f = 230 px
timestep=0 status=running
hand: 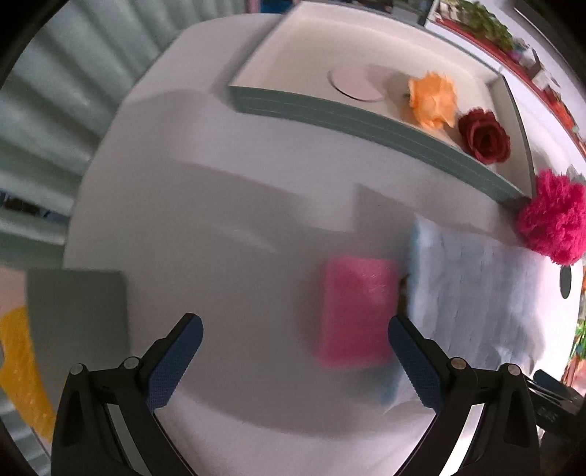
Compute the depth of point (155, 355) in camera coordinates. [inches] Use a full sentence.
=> The scene depth at point (155, 355) is 2.6 inches.
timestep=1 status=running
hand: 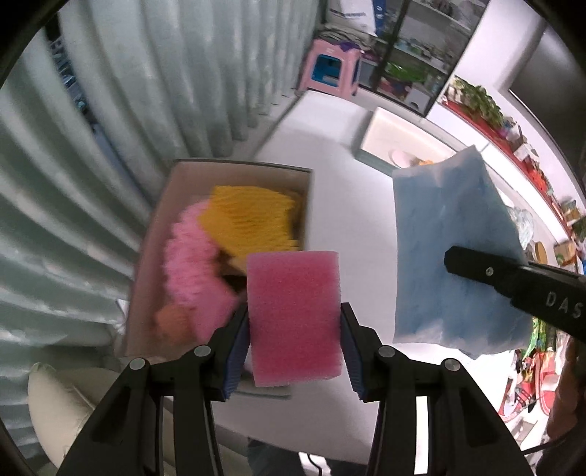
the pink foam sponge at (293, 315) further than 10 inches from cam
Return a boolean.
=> False
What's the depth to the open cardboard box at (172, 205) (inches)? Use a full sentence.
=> From the lens, the open cardboard box at (172, 205) is about 10.8 inches away.
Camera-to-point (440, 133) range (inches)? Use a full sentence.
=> The picture puts point (440, 133) at a depth of 55.1 inches.
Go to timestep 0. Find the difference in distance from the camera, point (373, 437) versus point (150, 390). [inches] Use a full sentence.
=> The front-to-back separation from point (150, 390) back to point (373, 437) is 3.4 inches.
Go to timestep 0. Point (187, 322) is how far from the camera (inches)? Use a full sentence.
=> From where the picture was taken, point (187, 322) is about 3.5 inches away.
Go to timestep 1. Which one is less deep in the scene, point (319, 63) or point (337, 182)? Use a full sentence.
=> From the camera's viewpoint, the closer of point (319, 63) and point (337, 182) is point (337, 182).
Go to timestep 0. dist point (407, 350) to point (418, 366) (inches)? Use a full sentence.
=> The segment joining point (407, 350) and point (418, 366) has a length of 0.4 inches.
